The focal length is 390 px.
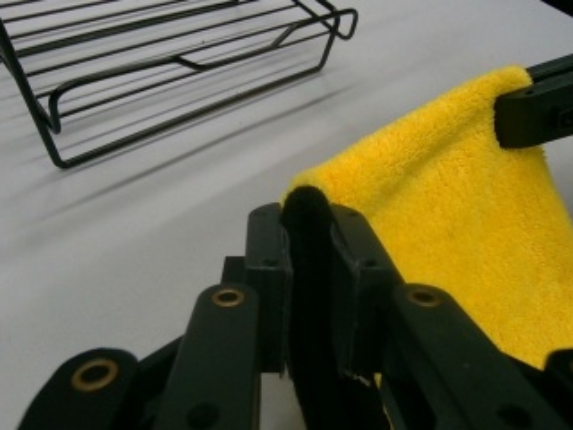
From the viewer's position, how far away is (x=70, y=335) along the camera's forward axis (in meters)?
0.151

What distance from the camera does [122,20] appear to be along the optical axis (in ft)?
0.944

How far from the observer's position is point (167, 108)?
0.241 metres

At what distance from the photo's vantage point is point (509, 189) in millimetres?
168

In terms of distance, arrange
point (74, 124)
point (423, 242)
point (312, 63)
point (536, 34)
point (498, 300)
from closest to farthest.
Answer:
point (423, 242), point (498, 300), point (74, 124), point (312, 63), point (536, 34)

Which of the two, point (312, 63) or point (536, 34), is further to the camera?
point (536, 34)

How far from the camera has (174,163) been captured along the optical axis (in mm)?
215

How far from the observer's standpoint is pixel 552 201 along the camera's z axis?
173 mm

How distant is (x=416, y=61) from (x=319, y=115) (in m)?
0.127

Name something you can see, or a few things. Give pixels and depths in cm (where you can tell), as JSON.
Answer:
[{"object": "yellow cloth", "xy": [457, 242], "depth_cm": 15.5}, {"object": "wire rack", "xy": [153, 61]}]

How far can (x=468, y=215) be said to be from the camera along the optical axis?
0.157 metres

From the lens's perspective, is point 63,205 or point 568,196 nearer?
point 63,205

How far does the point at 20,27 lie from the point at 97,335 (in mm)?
235

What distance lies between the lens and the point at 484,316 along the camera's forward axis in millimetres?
168

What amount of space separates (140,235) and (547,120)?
7.10 inches

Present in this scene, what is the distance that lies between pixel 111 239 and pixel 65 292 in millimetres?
32

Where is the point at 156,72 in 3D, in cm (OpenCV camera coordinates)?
(-8.9, -9.7, 26.0)

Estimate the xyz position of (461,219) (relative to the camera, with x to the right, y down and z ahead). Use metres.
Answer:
(0.068, 0.002, 0.155)
